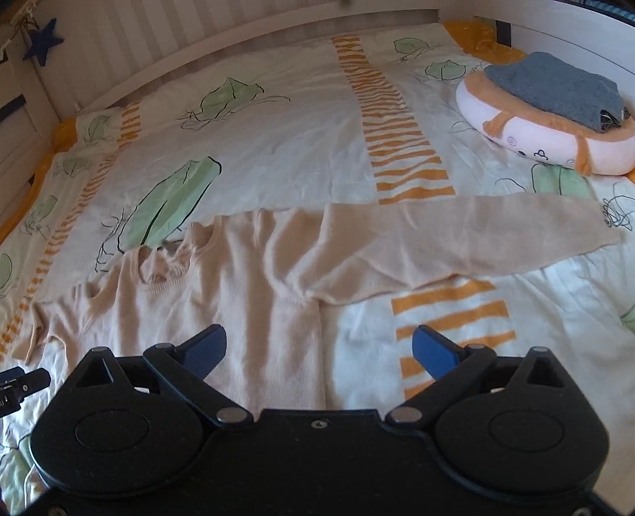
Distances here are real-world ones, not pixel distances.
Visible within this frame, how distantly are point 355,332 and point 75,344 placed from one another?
408 mm

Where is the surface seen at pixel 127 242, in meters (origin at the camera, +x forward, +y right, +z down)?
(0.466, -0.358, -0.032)

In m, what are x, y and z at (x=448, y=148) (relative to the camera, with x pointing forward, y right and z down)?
(0.401, 0.195, -0.170)

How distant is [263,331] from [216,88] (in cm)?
96.3

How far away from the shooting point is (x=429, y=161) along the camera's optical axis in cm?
38.5

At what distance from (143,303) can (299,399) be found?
249 millimetres

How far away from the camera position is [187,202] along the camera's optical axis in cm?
47.8

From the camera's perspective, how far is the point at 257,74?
0.880 m

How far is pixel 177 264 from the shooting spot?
1.162 ft

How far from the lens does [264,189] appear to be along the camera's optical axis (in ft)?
1.419

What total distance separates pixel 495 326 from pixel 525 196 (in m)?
0.187

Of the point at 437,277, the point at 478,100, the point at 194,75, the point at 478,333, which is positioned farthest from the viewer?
the point at 194,75

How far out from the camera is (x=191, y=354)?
0.328 feet

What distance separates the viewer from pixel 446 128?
448mm

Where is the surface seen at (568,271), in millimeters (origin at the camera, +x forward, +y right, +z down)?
(220, 249, 12)

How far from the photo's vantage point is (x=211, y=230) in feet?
1.255

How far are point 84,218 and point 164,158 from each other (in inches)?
11.03

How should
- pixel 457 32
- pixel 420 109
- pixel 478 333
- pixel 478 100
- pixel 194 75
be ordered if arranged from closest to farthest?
pixel 478 333
pixel 478 100
pixel 420 109
pixel 457 32
pixel 194 75

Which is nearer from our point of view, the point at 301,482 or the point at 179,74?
the point at 301,482

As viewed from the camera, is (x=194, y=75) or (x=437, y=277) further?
(x=194, y=75)

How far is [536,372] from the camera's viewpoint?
7.1cm

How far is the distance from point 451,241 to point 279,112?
0.545 metres

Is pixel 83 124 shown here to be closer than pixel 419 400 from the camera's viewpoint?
No
